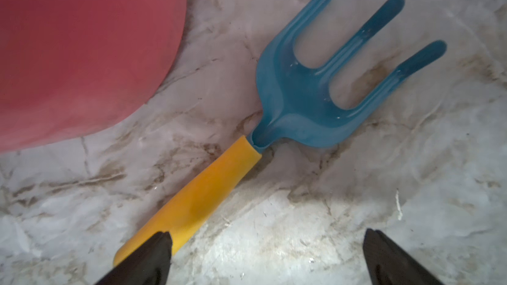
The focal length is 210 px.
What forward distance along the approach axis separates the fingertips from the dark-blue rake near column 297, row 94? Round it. about 5 cm
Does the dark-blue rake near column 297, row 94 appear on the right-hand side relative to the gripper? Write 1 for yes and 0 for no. 1
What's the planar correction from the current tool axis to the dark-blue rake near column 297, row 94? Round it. 2 cm to the right, 5 cm up
